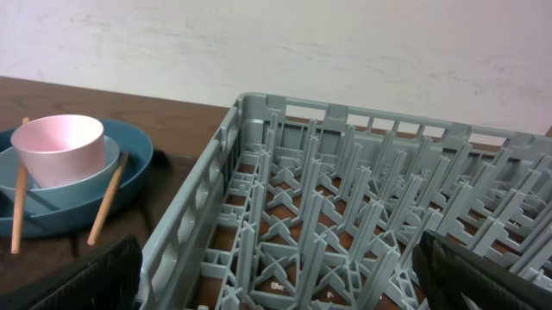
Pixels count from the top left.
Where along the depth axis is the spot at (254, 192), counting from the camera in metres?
About 0.267 m
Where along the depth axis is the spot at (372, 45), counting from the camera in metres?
About 0.532 m
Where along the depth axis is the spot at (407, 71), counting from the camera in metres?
About 0.549 m
